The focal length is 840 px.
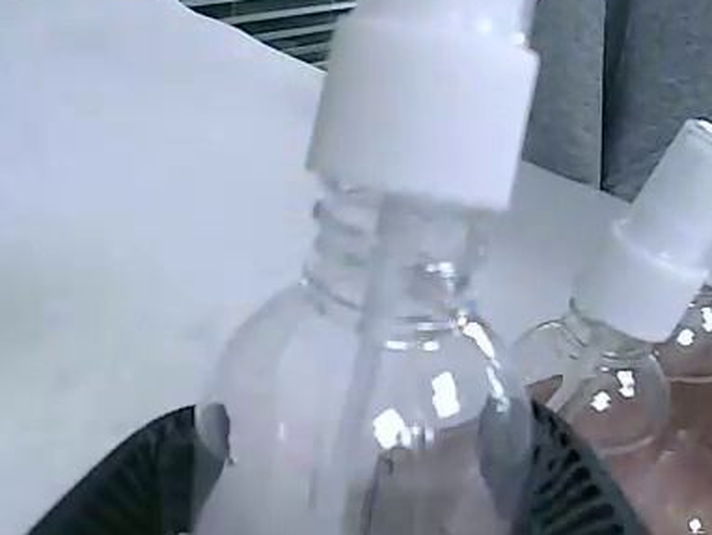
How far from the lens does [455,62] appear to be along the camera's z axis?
0.097 meters

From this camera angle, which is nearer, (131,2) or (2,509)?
(2,509)

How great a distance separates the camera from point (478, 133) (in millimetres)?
100

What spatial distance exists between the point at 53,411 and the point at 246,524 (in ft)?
0.630

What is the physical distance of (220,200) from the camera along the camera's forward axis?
427mm

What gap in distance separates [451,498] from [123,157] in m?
0.375

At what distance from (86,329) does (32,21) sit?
36.5 centimetres

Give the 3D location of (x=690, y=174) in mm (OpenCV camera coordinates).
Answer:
(64, -18, 160)

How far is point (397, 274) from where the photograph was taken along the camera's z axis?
4.23 inches

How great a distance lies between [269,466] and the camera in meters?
0.112

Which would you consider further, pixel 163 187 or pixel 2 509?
pixel 163 187

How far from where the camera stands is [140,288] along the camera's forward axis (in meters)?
0.351

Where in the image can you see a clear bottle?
(371, 470)

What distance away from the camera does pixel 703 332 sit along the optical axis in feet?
0.692

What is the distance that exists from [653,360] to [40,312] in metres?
0.237

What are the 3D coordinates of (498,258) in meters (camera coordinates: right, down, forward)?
(0.071, -0.005, 0.420)

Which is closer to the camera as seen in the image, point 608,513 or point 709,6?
point 608,513

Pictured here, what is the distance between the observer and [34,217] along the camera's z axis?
1.269 ft
